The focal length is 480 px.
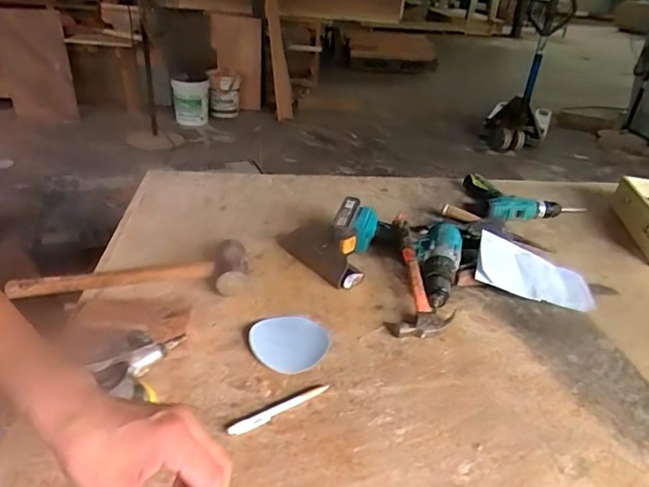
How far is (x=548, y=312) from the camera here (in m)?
0.818

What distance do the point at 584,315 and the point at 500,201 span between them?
1.165 ft

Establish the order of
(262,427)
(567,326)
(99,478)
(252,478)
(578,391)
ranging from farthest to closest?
(567,326)
(578,391)
(262,427)
(252,478)
(99,478)

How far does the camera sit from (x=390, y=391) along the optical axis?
0.643 metres

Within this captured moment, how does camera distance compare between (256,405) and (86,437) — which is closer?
(86,437)

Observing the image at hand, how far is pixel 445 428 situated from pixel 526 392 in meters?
0.140

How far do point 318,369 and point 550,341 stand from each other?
1.235 feet

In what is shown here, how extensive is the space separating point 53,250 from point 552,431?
2251 millimetres

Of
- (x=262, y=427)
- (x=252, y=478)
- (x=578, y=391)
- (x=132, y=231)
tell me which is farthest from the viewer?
(x=132, y=231)

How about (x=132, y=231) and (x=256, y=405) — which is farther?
(x=132, y=231)

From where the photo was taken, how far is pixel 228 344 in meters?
0.706

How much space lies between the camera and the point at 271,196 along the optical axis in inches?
47.42

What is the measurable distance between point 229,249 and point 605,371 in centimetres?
61.9

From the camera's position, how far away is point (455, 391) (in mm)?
654

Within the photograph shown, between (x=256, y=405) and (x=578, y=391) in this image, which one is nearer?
(x=256, y=405)

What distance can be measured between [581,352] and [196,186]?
0.922 metres

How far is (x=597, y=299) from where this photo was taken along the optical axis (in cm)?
86.2

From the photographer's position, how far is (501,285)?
0.837m

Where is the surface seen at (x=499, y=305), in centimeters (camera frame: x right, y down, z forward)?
(30.0, 10.7, 82.3)

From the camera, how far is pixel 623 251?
1.006 m

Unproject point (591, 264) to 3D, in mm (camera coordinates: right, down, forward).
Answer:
(550, 44, 988)

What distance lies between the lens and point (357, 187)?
1211 mm

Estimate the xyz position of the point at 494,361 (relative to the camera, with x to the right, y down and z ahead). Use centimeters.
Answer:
(25.0, 17.3, 70.3)
